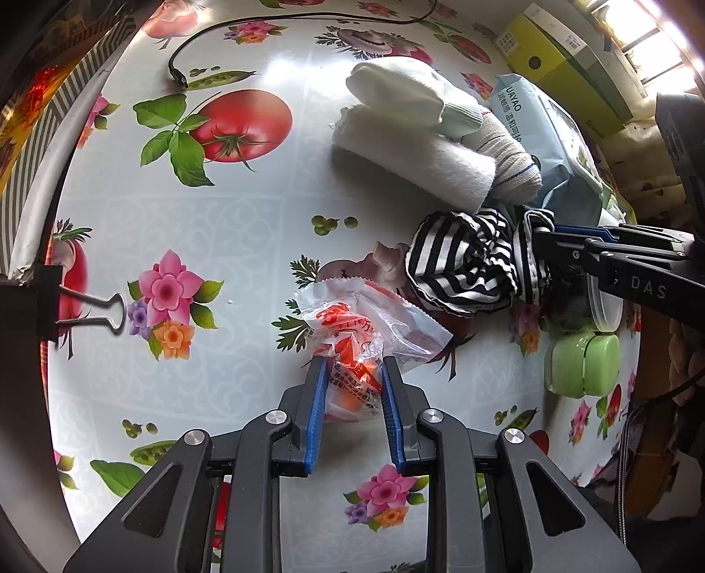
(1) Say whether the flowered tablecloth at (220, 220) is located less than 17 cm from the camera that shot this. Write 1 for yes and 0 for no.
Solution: 1
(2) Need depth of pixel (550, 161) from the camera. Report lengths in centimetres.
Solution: I'd estimate 15.3 cm.
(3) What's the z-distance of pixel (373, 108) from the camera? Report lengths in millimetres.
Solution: Close to 134 mm.
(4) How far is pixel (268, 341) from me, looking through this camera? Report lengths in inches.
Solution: Roughly 5.2 in from the viewpoint.
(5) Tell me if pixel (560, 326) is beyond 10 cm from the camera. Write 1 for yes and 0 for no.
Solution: 1
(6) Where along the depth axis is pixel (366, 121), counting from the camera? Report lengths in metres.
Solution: Around 0.136 m.
